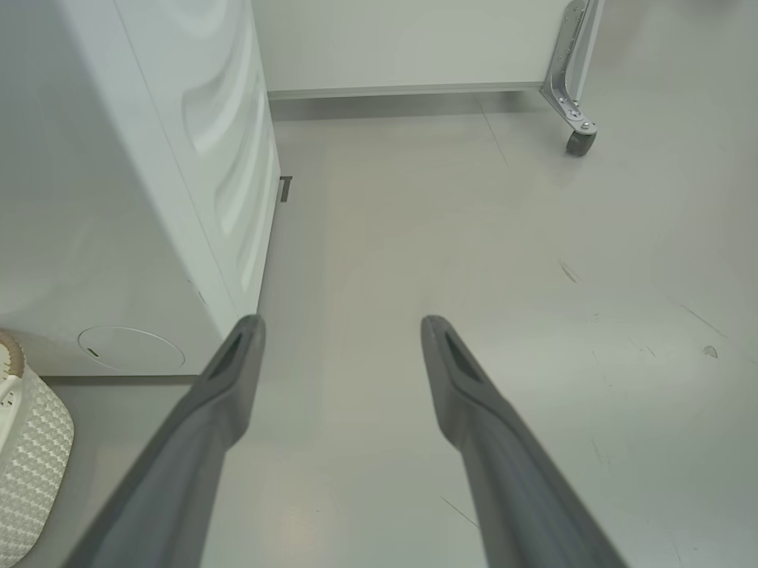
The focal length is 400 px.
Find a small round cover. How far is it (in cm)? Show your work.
Position in the image: (130, 348)
Endpoints: (82, 350), (180, 350)
Span in the image = 180 - 82 = 98 px
Real span ≈ 10.6 cm
Distance = focal length * real span / span in the image = 400 * 10.6 / 98 = 43.3 cm
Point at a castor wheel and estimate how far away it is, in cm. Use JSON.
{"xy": [578, 142], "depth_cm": 69.7}
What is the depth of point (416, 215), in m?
0.643
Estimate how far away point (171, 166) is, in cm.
28.8
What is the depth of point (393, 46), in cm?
73.5
